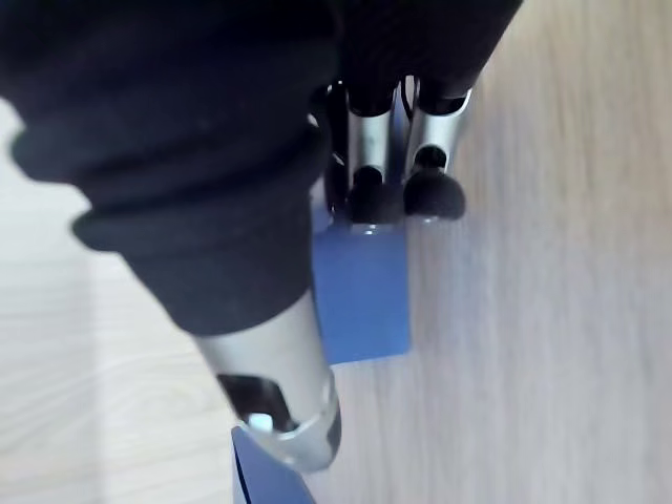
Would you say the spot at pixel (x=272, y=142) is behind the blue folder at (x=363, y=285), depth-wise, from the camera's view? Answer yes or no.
no
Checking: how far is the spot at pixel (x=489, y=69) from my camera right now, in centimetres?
9.6 centimetres
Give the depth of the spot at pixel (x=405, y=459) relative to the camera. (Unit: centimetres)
14.3 centimetres
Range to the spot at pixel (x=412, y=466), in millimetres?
140 millimetres
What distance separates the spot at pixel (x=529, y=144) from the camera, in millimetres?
89 millimetres
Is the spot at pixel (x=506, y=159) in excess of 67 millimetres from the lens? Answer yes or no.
yes
